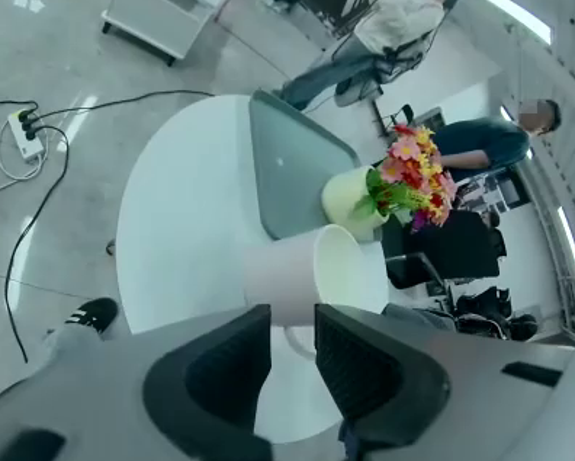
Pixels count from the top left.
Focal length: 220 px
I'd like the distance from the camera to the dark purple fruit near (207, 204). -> Not in frame.
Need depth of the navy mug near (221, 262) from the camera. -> Can't see any navy mug.
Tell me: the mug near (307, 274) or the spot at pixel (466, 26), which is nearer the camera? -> The mug near (307, 274).
